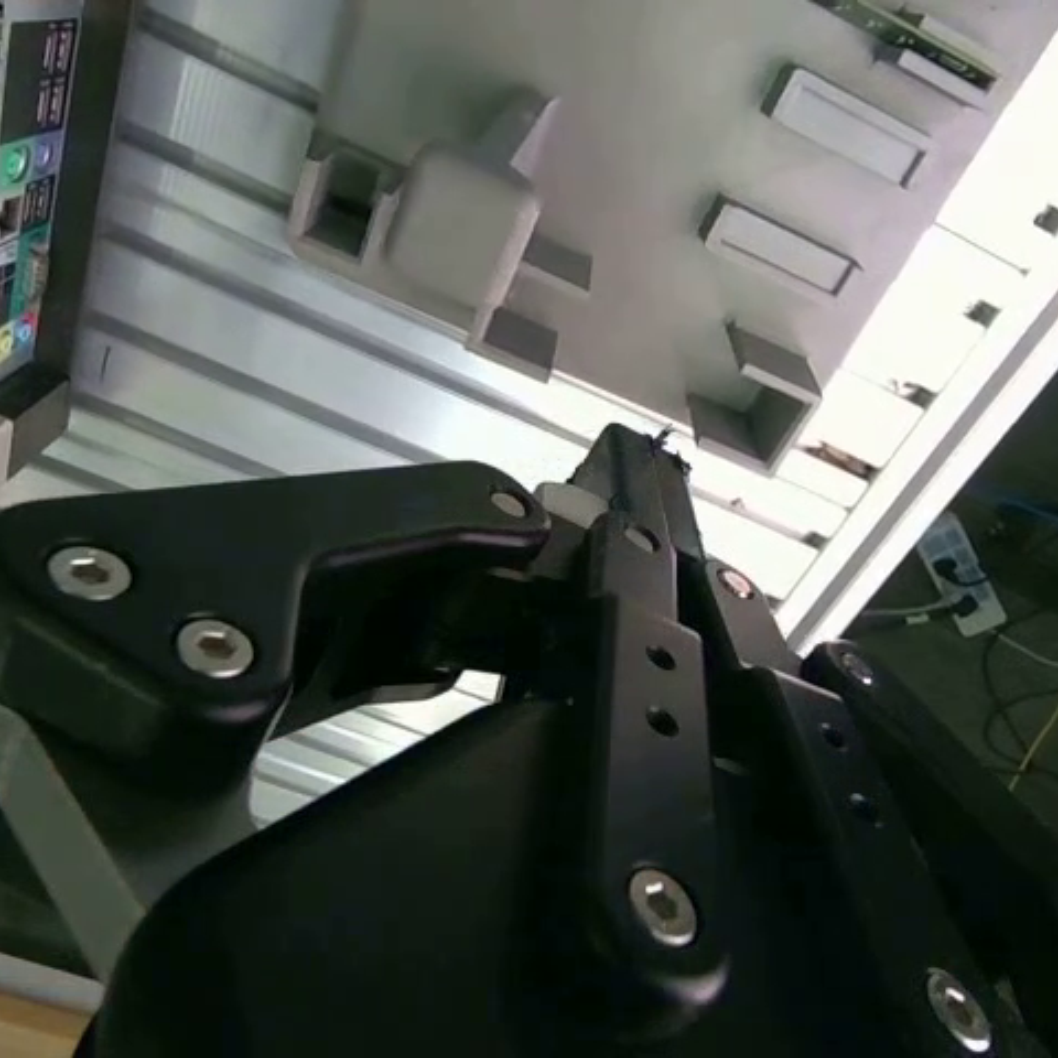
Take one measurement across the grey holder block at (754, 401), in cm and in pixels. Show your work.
Actual size ≈ 4.9 cm
Edges: (725, 455), (784, 347)
Size in the image = sqrt((784 - 725)^2 + (455 - 347)^2) = 123 px
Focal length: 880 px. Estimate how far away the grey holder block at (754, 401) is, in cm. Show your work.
Distance = focal length * actual size / size in the image = 880 * 4.9 / 123 = 35.1 cm
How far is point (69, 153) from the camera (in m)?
0.306
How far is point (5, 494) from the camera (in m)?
0.404
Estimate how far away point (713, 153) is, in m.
0.308
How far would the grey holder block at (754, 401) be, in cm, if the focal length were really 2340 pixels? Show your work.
Distance = focal length * actual size / size in the image = 2340 * 4.9 / 123 = 93.2 cm
